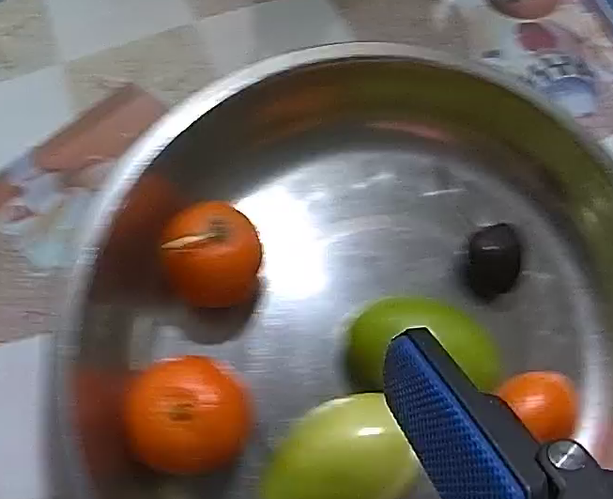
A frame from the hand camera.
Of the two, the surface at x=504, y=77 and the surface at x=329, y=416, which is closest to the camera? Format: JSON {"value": "surface at x=329, y=416"}
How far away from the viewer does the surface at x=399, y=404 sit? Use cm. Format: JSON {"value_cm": 11.6}
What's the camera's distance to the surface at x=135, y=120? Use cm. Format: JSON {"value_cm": 23.3}
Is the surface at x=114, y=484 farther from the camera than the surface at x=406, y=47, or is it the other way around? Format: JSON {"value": "surface at x=406, y=47"}
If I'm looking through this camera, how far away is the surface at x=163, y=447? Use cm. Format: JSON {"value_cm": 16.6}
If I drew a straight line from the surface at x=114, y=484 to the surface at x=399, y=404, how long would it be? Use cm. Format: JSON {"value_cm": 10.3}
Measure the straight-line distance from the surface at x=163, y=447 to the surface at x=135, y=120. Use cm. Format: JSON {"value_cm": 13.8}
